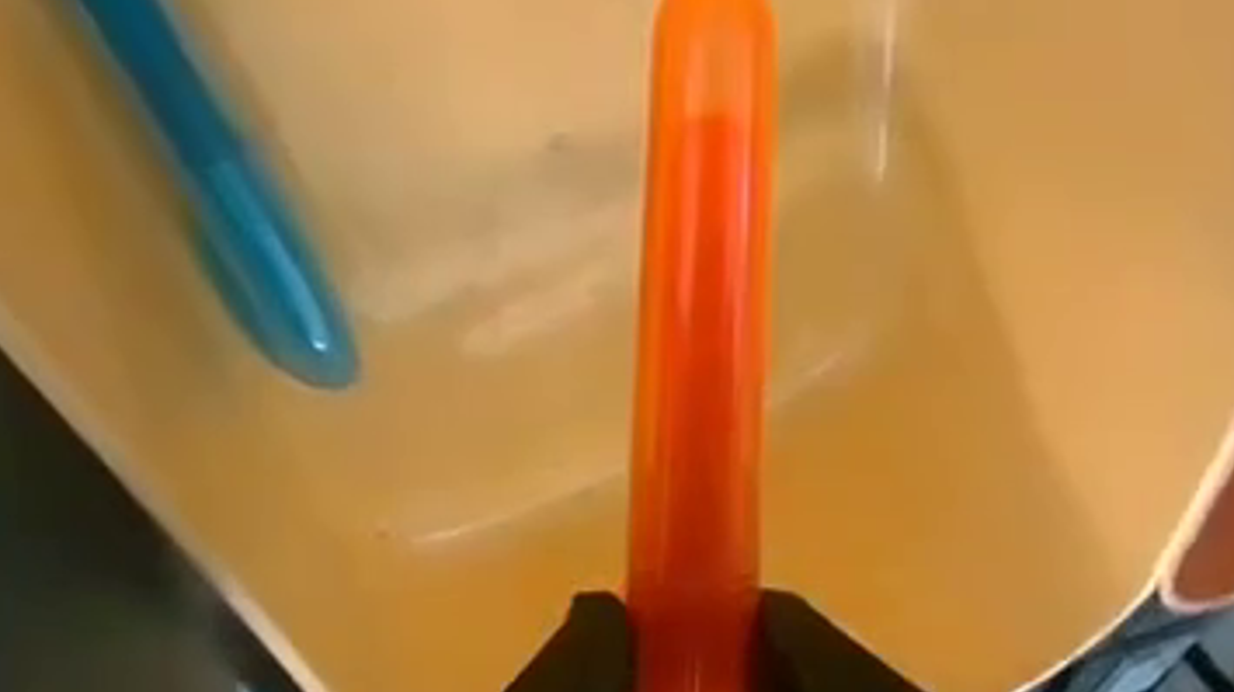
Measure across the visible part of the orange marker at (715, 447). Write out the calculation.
Real size ≈ 1.1 cm
Edges: (634, 444), (763, 449)
Size in pixels = √((763 - 634)² + (449 - 444)²) = 129 px
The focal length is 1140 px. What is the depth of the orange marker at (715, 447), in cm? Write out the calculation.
Depth = focal length × real size / size in pixels = 1140 × 1.1 / 129 = 9.7 cm
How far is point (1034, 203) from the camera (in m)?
0.179
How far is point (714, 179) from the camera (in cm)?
9.6
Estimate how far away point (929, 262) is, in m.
0.212
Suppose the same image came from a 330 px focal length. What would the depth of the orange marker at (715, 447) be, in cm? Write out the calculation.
Depth = focal length × real size / size in pixels = 330 × 1.1 / 129 = 2.8 cm
